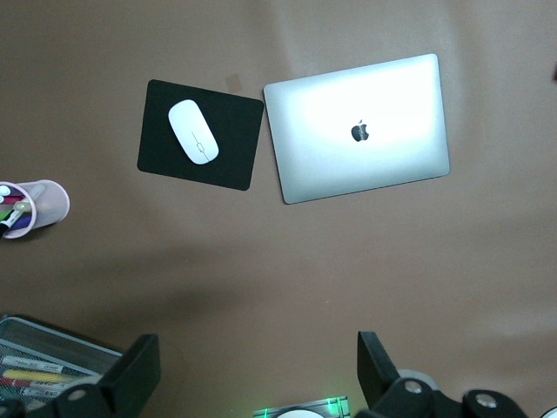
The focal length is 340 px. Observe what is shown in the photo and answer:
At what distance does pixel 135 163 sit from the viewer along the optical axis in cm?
60.7

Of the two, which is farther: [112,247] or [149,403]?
[149,403]

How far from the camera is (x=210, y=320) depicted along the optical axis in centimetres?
65.3

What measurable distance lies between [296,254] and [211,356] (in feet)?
0.878

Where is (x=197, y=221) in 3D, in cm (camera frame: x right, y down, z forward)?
(-15.5, 1.6, 62.3)

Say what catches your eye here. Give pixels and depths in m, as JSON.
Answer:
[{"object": "laptop", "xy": [361, 131], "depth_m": 0.593}, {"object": "white mouse", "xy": [193, 144], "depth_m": 0.580}]

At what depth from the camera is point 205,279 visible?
640mm

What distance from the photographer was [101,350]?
626 mm

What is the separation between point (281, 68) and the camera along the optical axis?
0.582 metres

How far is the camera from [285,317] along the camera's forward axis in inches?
25.67

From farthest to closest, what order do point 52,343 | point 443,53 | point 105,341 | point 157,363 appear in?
point 105,341, point 52,343, point 443,53, point 157,363

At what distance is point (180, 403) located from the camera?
2.235 ft

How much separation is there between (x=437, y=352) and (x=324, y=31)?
0.637 metres

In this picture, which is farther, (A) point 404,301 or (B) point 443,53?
(A) point 404,301

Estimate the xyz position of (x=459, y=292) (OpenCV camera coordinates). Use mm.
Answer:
(341, 153, 643)

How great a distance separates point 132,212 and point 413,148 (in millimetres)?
523

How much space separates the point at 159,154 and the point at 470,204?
1.882 feet

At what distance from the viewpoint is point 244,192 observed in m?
0.615
